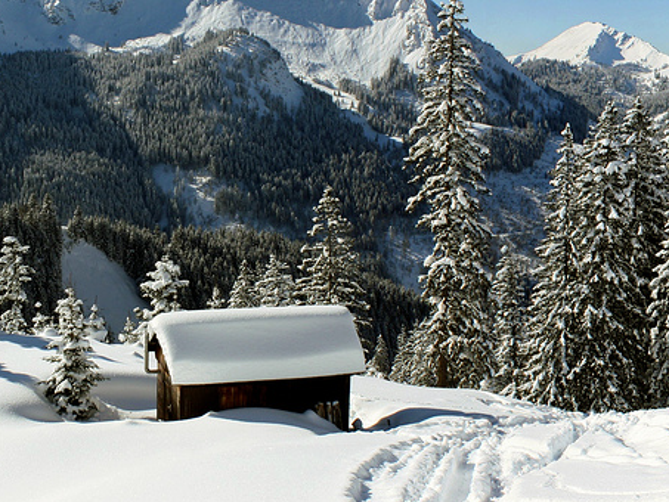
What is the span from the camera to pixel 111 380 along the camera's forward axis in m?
28.9

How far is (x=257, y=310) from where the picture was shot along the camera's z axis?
2246cm

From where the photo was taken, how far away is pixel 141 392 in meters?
28.6

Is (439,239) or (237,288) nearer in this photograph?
(439,239)

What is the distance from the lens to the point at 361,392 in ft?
78.8

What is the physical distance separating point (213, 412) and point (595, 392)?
40.5 ft

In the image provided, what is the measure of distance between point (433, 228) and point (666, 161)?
9.33m

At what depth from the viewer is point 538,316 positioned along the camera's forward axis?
29314mm

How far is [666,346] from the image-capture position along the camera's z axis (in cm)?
2446

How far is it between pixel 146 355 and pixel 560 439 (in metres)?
14.5

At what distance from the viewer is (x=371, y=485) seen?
12.1 m

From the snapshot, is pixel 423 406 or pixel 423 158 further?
pixel 423 158

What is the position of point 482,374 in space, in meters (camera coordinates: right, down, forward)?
(5.66, 4.70, 28.87)

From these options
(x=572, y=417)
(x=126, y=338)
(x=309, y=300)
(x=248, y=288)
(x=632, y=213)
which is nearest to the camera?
(x=572, y=417)

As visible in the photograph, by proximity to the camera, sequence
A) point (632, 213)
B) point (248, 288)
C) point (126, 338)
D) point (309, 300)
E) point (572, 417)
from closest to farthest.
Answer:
point (572, 417)
point (632, 213)
point (309, 300)
point (248, 288)
point (126, 338)

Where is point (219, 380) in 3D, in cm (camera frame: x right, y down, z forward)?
(-269, 319, 2007)

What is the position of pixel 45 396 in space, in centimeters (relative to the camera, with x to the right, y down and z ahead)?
(-781, 405, 2366)

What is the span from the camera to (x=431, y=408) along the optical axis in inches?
798

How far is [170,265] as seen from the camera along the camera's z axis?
38.2 meters

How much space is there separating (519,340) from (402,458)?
20.0 meters

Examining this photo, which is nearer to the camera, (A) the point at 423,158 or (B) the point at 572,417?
(B) the point at 572,417

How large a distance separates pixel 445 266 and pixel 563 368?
5365 mm

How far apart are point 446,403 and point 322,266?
17105 mm
